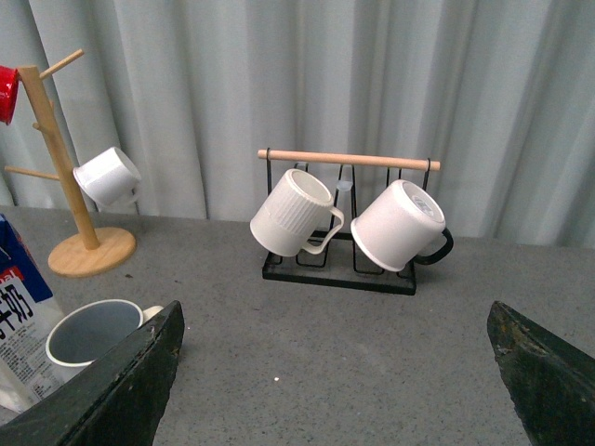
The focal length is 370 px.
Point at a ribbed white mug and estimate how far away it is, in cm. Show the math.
Pixel: (293, 216)
Edges: (275, 253), (323, 185)
Size in pixels = √((323 - 275)² + (253 - 185)²) = 83 px
True size ≈ 11.5 cm
Distance from the camera = focal length · true size / size in pixels = 370 · 11.5 / 83 = 51.3 cm
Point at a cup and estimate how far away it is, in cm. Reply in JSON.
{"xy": [94, 333], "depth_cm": 37.6}
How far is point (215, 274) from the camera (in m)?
0.57
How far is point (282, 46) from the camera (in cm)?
54.7
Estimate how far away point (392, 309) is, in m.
0.50
